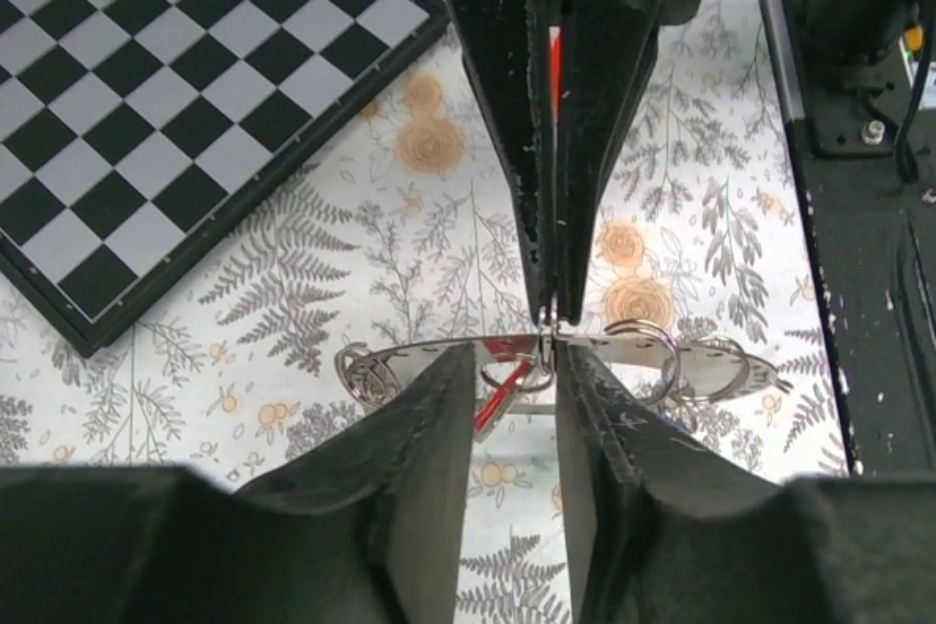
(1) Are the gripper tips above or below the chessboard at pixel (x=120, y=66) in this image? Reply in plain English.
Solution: The gripper tips appear below the chessboard at pixel (x=120, y=66) in the image.
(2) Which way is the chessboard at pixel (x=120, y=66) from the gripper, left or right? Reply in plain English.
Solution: With the gripper as reference, the chessboard at pixel (x=120, y=66) sits to the left.
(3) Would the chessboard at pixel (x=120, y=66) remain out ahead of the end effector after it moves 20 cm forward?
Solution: yes
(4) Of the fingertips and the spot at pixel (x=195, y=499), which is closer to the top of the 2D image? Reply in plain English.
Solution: The fingertips are nearer the top of the 2D image than the spot at pixel (x=195, y=499).
